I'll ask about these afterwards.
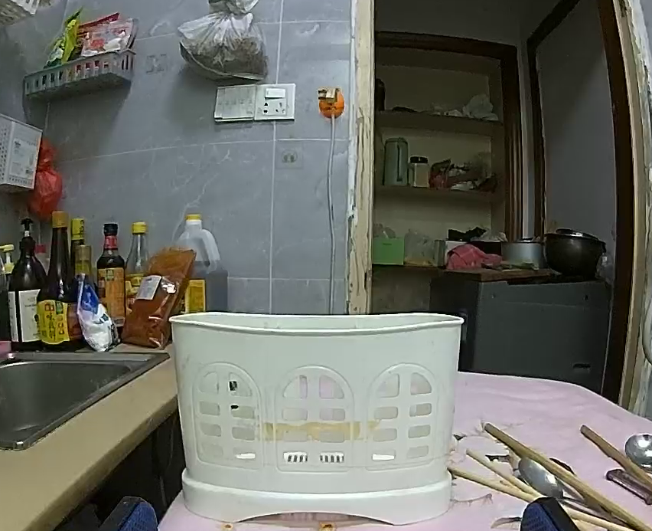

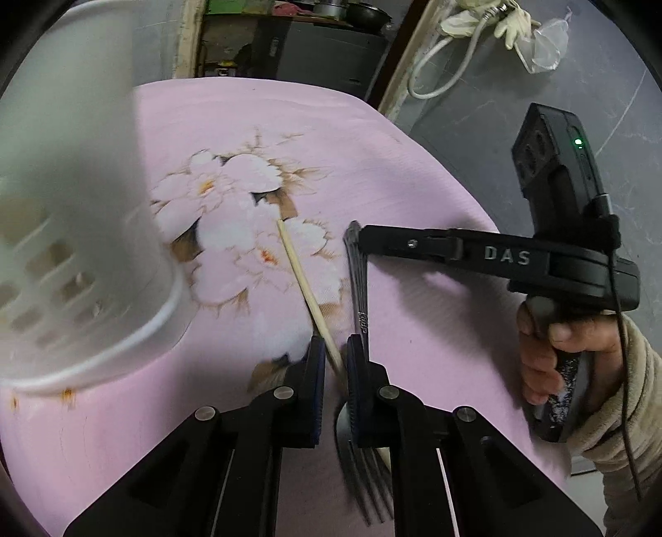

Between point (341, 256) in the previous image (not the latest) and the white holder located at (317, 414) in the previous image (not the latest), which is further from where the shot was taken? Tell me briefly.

Point (341, 256) in the previous image (not the latest) is the more distant one.

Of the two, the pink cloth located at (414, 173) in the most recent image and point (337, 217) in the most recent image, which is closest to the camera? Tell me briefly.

I'd say point (337, 217) in the most recent image.

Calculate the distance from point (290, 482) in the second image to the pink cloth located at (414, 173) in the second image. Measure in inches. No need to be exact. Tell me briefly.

Around 11 in, point to point.

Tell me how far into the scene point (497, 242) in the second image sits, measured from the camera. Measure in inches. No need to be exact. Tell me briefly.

I'd estimate 4 in.

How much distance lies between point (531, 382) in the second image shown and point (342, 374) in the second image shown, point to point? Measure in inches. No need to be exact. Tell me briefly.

They're about 5 in apart.

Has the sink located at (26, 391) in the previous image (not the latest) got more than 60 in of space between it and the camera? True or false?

false

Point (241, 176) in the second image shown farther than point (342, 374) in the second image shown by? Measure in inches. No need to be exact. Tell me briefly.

Estimated 2 in.

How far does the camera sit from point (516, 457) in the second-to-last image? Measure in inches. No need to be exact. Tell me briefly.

About 14 in from the camera.

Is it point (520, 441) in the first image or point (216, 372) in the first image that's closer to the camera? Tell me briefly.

Point (216, 372) in the first image is closest.

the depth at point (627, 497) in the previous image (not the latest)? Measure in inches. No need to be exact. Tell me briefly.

It's 11 in away.

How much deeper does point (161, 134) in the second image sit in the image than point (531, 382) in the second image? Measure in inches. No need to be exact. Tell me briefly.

Depth difference is 2 in.

